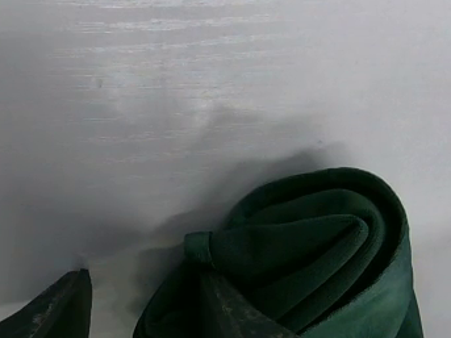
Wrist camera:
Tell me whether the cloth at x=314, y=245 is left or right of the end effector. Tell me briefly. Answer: The cloth? right.
